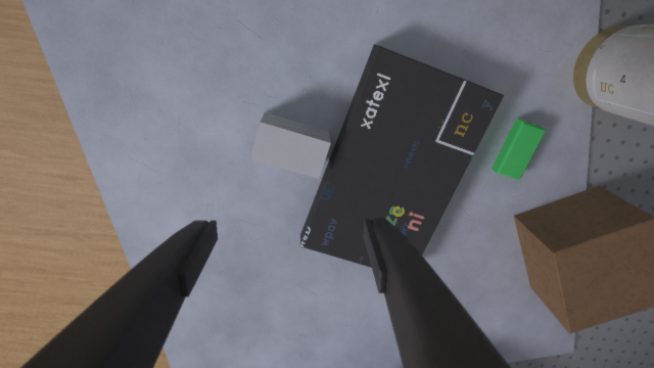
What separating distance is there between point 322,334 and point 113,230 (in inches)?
34.21

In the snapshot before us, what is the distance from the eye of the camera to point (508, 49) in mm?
285

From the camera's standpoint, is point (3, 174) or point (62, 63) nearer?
point (62, 63)

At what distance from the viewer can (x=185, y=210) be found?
0.319m

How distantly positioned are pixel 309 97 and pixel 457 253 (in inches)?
7.00

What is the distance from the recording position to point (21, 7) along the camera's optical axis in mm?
855

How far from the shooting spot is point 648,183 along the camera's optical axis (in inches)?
13.01

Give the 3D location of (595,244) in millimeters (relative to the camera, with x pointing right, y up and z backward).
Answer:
(180, -41, -277)

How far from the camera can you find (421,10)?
0.897 feet

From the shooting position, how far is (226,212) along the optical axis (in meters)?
0.321

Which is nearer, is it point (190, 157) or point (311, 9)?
point (311, 9)

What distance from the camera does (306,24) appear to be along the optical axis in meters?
0.273

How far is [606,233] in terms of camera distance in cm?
27.6

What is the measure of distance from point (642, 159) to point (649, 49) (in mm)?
124

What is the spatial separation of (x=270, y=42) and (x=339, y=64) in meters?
0.049

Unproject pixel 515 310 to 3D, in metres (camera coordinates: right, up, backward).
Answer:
(0.169, -0.113, -0.369)

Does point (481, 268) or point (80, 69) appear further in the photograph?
point (481, 268)
